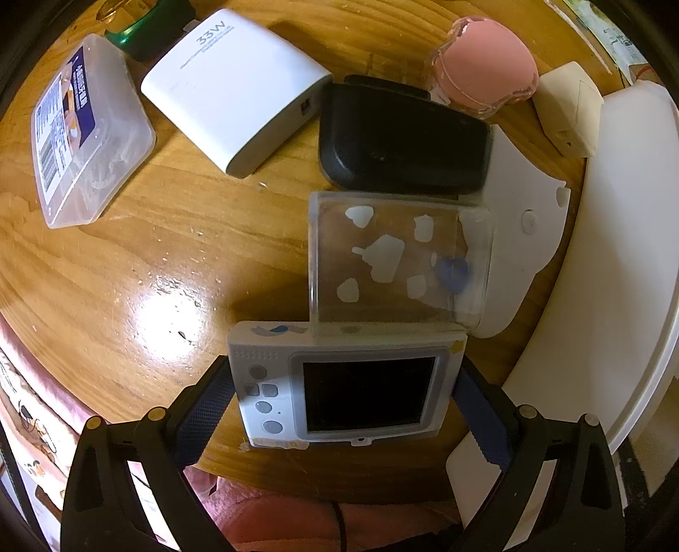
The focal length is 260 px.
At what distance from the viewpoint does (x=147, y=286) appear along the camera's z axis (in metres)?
0.112

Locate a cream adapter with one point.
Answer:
(568,110)

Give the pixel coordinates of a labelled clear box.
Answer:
(85, 140)

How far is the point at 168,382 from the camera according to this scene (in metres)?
0.128

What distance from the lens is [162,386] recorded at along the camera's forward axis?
0.422ft

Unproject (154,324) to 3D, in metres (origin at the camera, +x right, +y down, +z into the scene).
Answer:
(-0.103, 0.022, 0.118)

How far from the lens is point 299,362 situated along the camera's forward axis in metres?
0.091

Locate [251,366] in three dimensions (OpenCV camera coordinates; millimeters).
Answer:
(-33, 31, 90)

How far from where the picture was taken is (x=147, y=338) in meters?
0.119

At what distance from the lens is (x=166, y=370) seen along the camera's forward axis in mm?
126

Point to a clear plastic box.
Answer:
(399, 254)

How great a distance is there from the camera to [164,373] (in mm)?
126

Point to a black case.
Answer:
(403,140)

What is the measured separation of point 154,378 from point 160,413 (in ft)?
0.299

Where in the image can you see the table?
(127, 263)

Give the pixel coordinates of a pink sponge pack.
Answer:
(483, 72)

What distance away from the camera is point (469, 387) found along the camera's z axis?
0.088m
